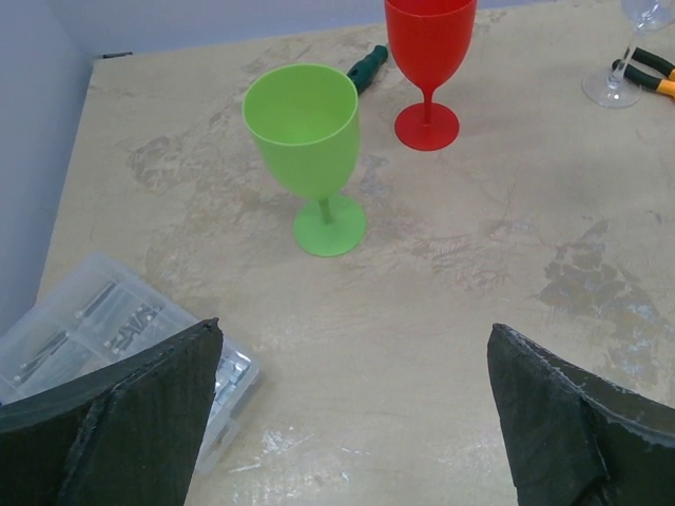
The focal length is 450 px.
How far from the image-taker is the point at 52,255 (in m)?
0.495

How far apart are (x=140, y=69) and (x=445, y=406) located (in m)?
0.574

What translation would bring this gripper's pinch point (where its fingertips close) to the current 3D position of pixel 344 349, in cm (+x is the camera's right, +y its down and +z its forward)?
(0.1, 6.1, 25.7)

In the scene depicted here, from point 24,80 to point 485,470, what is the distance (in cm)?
61.4

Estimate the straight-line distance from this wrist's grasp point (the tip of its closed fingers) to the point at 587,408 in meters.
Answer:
0.082

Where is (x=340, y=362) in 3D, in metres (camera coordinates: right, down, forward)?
(0.003, 0.096, 0.400)

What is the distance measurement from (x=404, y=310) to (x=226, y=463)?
0.196 m

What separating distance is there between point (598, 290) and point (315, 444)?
0.288 m

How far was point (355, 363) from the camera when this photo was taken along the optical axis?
39.8 cm

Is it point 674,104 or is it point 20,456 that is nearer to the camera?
point 20,456

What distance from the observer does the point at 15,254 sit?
0.476 meters

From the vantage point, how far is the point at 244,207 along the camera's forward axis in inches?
19.51

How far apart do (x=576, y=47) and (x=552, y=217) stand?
0.890ft

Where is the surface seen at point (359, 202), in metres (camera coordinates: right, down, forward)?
(0.024, -0.053, 0.480)

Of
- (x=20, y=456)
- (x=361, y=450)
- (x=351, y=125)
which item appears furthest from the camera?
(x=361, y=450)

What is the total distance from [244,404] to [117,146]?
0.356m

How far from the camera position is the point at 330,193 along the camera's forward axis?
1.241ft

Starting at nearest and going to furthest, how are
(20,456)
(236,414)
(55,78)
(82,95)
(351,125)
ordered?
1. (20,456)
2. (351,125)
3. (236,414)
4. (55,78)
5. (82,95)

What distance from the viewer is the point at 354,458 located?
360mm

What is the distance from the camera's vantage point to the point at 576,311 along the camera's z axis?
39.3cm

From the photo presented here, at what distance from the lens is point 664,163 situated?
0.456 meters

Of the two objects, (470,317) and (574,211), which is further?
(574,211)

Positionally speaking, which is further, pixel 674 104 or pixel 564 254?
pixel 674 104

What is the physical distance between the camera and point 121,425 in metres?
0.091

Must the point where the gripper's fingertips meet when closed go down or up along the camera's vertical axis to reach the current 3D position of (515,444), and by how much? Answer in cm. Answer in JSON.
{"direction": "down", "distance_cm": 2.4}

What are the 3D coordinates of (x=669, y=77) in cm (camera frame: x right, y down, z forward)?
(40.3, -21.4, 51.2)

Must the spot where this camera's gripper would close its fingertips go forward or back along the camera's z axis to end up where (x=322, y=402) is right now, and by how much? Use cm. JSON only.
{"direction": "forward", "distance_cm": 23.7}
